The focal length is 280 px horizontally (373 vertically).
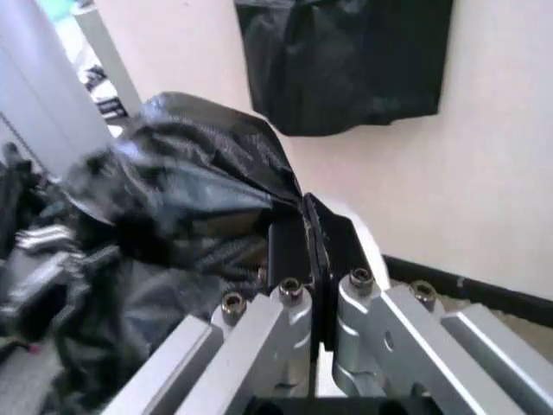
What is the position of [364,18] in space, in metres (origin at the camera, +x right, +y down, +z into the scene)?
(0.113, -0.174, 0.340)

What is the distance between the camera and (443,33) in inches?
13.04

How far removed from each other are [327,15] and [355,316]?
0.330 m

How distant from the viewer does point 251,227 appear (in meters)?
0.136

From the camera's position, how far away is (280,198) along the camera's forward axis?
0.133 metres

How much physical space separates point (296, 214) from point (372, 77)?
0.996 feet

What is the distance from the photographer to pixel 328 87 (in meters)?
0.380

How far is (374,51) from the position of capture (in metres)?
0.356

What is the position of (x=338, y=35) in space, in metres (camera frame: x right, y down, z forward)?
(0.083, -0.164, 0.352)

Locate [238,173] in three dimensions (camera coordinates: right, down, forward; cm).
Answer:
(-1.6, -1.3, 13.6)

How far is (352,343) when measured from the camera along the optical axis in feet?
0.295

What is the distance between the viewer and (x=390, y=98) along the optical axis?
0.384 m

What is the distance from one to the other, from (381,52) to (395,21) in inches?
1.19

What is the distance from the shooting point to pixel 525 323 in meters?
0.520

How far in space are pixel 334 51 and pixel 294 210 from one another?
28.5 cm

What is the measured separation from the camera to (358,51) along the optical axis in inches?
14.10
